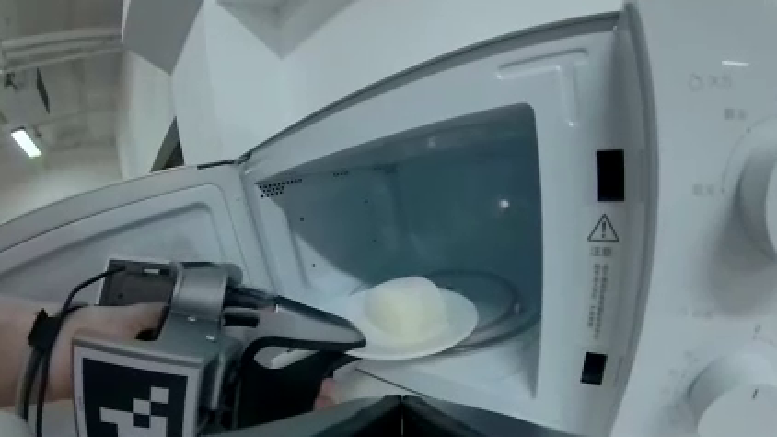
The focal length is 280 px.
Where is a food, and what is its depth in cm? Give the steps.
Location: (405, 310)
Edges: (368, 319), (443, 300)
Size in the image = √((443 − 368)² + (319 − 300)²) = 77 px
True size ≈ 7.2 cm
Depth = focal length × true size / size in the image = 280 × 7.2 / 77 = 26.2 cm
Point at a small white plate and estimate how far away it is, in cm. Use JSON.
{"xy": [382, 345], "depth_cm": 22.7}
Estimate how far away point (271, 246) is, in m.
0.292
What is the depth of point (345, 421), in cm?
8.4
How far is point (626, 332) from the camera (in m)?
0.107
